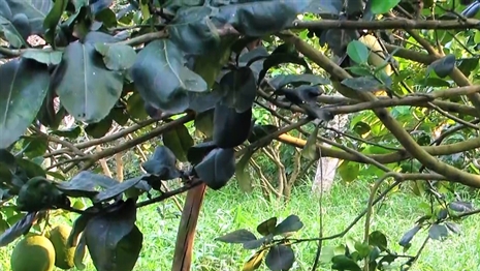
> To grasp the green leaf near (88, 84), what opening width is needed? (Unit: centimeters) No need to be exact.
roughly 8 cm
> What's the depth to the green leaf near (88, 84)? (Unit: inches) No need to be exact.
51 in or so.
